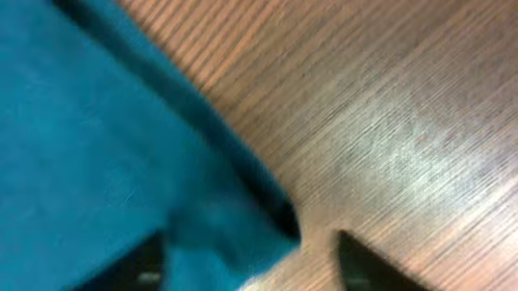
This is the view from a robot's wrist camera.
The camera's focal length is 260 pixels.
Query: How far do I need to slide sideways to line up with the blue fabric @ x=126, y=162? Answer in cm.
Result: left by 4.8
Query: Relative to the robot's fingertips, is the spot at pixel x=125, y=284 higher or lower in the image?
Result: lower
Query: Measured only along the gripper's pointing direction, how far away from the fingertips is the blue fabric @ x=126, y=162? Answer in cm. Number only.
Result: 1.3
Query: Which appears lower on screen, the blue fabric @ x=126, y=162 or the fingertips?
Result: the fingertips
